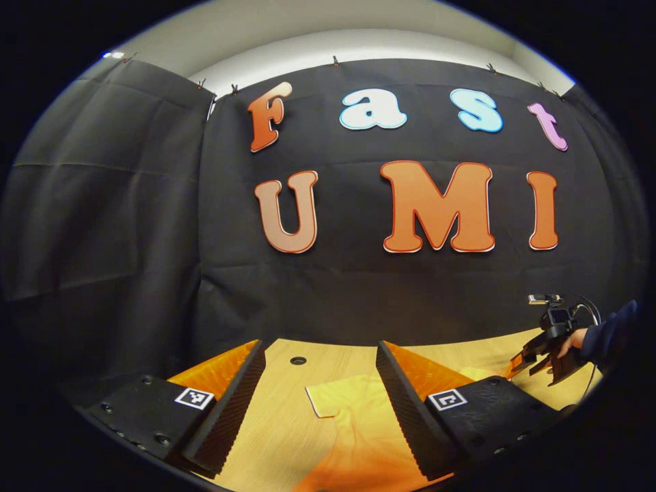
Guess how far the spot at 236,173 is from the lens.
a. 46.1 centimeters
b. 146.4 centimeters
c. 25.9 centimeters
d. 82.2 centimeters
d
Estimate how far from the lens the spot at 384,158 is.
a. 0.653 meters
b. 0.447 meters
a
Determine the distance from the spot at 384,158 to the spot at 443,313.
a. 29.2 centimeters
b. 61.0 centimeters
b
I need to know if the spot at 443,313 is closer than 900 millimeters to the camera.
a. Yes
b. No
a
